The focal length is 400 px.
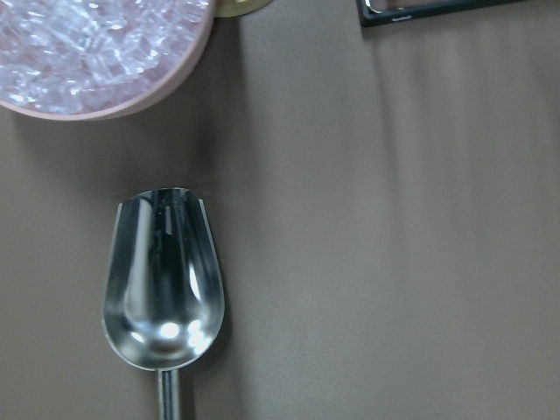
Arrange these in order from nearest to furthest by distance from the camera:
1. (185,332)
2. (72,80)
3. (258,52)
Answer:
(72,80), (185,332), (258,52)

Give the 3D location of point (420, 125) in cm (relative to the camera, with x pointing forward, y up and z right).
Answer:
(35.9, 7.4, 12.4)

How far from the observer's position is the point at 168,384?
33.2 centimetres

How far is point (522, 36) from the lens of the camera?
0.357m

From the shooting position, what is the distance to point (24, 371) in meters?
0.365

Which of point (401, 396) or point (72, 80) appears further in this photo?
point (401, 396)

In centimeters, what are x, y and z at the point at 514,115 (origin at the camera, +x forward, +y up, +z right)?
(35.8, 8.3, 20.6)

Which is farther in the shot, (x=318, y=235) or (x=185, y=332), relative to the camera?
(x=318, y=235)

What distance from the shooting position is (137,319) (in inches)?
13.09

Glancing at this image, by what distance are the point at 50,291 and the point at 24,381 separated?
8.6cm

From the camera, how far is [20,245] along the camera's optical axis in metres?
0.363

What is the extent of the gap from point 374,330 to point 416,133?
180 mm

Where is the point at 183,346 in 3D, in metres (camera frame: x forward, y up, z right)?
(0.335, -0.114, -0.081)

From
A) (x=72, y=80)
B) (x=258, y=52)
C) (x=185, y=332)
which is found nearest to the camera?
(x=72, y=80)

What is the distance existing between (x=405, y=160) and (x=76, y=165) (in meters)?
0.294

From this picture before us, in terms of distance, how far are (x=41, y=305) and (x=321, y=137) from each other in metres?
0.294

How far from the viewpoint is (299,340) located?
0.364 m

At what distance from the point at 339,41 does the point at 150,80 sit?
17.1 cm

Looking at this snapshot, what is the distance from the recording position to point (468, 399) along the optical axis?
1.189ft

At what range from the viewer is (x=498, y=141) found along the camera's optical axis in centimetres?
35.8

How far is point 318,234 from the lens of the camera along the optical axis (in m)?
0.362

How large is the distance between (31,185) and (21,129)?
51mm
